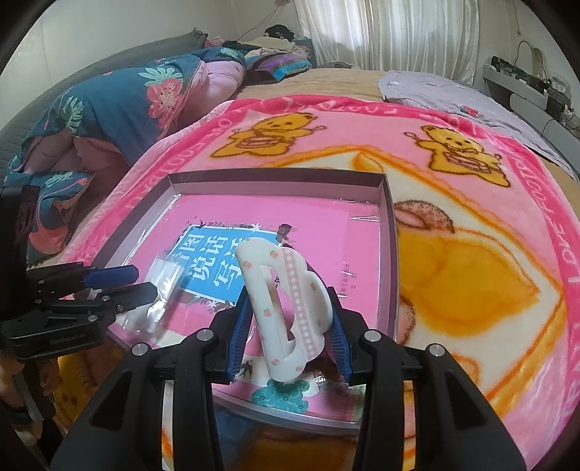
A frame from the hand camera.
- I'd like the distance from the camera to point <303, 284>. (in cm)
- About 10.2 centimetres.
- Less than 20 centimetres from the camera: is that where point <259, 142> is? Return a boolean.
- False
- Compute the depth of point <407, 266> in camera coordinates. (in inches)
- Close to 6.9 inches.
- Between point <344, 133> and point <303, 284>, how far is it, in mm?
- I get 354 millimetres.
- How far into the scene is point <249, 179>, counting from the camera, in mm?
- Approximately 266 millimetres.
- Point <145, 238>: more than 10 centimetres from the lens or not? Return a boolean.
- True
